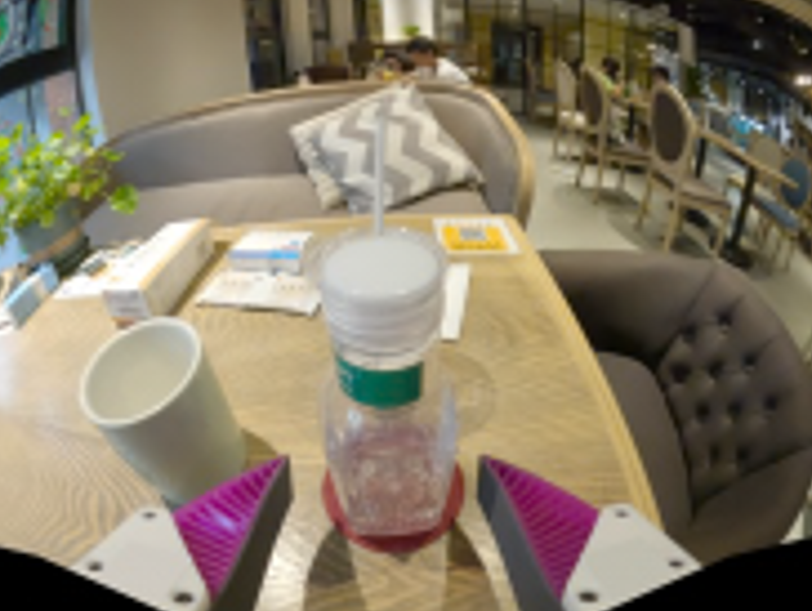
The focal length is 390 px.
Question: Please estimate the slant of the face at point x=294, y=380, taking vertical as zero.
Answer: 90°

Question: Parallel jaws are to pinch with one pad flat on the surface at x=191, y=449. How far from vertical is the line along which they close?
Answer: 89°

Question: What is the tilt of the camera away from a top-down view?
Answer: 53°

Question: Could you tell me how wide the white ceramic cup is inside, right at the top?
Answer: 0.078 metres

